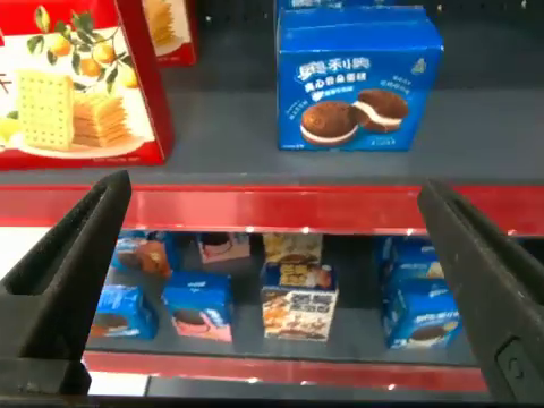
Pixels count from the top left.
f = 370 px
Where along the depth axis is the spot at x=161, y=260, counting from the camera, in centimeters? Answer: 68.0 centimeters
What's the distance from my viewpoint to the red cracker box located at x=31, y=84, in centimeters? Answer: 25.3 centimeters
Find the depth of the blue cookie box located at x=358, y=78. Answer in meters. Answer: 0.280 meters
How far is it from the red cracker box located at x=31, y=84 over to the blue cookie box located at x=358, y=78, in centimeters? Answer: 23.7 centimeters
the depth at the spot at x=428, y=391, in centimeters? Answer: 63.4 centimeters
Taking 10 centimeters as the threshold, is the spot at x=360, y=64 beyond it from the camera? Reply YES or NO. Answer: YES
